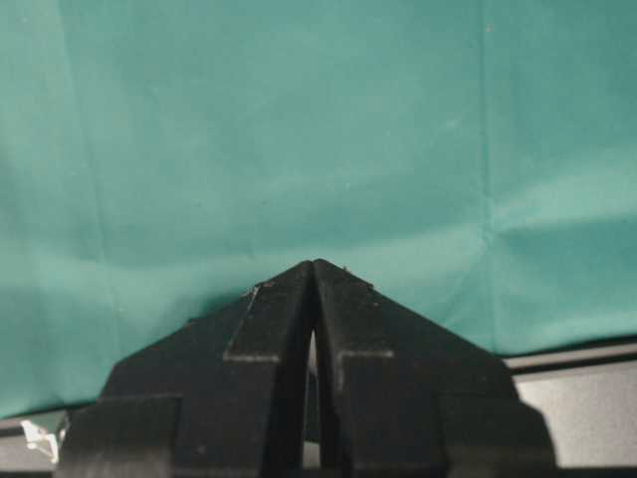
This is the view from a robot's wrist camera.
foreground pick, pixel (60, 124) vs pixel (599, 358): Pixel (60, 124)
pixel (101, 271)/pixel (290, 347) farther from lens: Pixel (101, 271)
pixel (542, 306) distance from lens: 0.37 meters
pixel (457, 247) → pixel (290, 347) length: 0.27 meters
